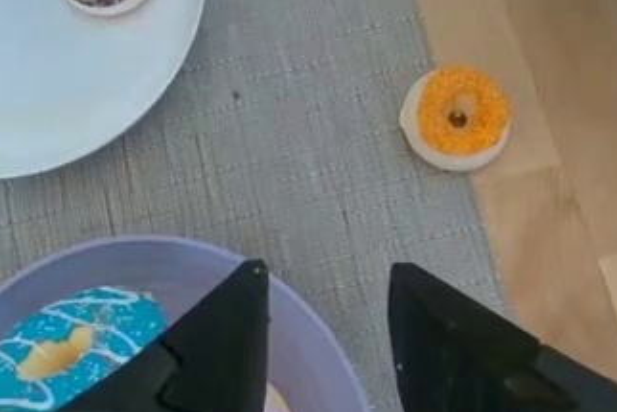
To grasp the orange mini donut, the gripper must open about two inches.
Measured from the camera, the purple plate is eleven inches away.
